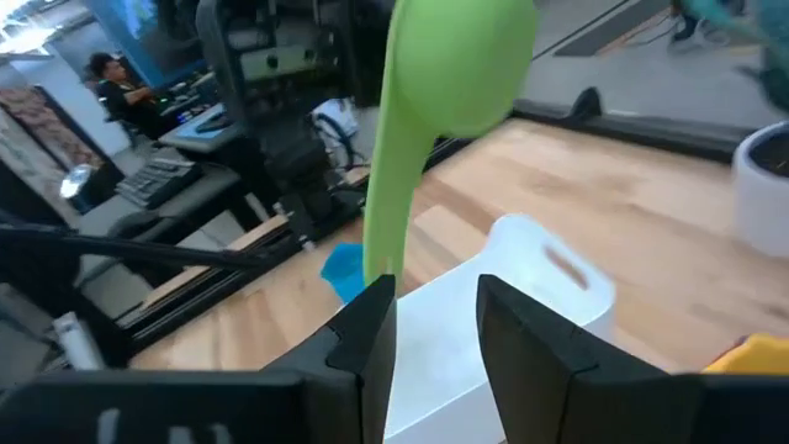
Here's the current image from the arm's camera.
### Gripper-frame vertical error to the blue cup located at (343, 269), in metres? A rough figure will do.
The gripper's vertical error to the blue cup located at (343, 269), expressed in its own frame, is 0.17 m down.

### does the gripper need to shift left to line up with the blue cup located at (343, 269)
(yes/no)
yes

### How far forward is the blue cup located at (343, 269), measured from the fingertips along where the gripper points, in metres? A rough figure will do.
Ignoring sideways offset, the blue cup located at (343, 269) is ahead of the fingertips along the gripper's pointing direction by 0.36 m.

